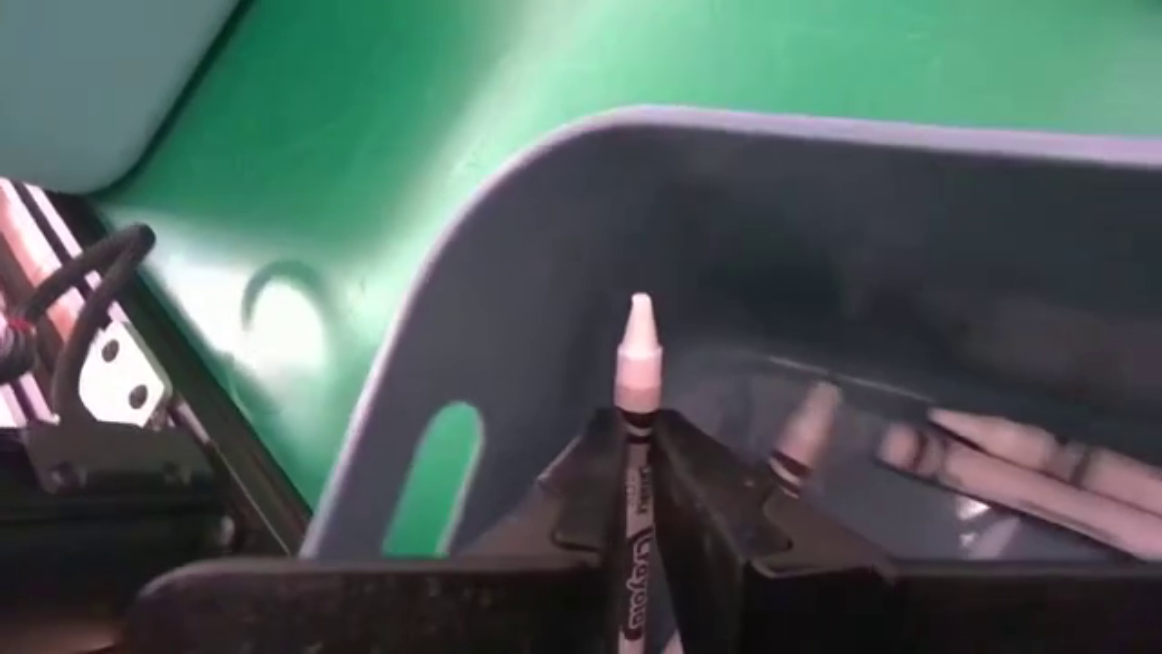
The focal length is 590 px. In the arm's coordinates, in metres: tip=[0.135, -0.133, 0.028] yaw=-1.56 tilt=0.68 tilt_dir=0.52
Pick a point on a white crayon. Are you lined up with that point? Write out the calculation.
White crayon: pixel (926, 455)
Spot straight below the gripper: (691, 444)
Error right in the image ≈ 0.052 m
Error up in the image ≈ -0.003 m
Image right, in the arm's axes = (cos(yaw), sin(yaw)) = (cos(-1.56), sin(-1.56)) = (0.011, -1.000)
Image up, in the arm's axes = (-sin(yaw), cos(yaw)) = (1.000, 0.011)
Move = error right · image right + error up · image up = 0.052 · (0.011, -1.000) + (-0.003) · (1.000, 0.011) = (-0.002, -0.052) m
Target = tip + move = (0.135, -0.133) + (-0.002, -0.052) = (0.133, -0.185) m
Distance to move = √((-0.002)² + (-0.052)²) = 0.052 m
Lined up (within 0.02 m)? 0.052 ≥ 0.02, so no
